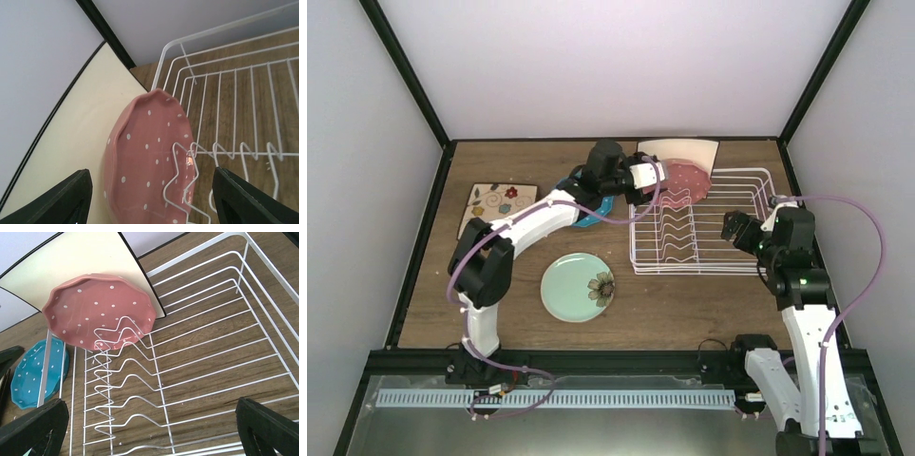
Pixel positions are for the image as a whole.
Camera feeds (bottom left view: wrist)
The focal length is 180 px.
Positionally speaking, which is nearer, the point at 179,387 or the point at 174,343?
the point at 179,387

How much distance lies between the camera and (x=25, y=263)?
271 millimetres

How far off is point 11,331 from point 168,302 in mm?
624

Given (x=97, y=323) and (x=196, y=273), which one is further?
(x=196, y=273)

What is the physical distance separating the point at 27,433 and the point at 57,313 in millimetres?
289

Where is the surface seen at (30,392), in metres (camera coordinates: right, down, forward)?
(-0.316, 0.129, 0.480)

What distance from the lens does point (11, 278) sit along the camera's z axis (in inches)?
11.22

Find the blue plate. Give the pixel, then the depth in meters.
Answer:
[26, 372], 0.522 meters

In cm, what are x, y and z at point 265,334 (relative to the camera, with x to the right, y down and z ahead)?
(20.1, -1.6, 30.9)

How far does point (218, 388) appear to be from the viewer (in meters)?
0.307

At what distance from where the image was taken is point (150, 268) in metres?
0.509

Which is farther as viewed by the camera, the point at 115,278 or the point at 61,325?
the point at 61,325

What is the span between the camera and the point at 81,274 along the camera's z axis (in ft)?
0.961

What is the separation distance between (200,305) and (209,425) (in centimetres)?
23.7

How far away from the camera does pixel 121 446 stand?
33.3 cm

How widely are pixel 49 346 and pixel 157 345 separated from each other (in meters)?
0.219

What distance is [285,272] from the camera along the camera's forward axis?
0.343 meters

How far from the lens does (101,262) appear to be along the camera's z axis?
0.282 meters
